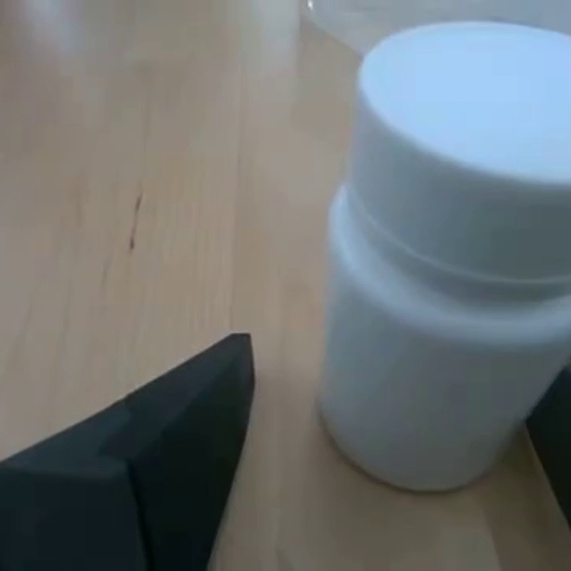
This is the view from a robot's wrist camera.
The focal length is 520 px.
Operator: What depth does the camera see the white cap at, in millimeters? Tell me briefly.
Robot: 49 millimetres or so.
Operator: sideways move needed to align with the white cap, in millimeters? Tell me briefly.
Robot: It comes to 7 millimetres to the right.
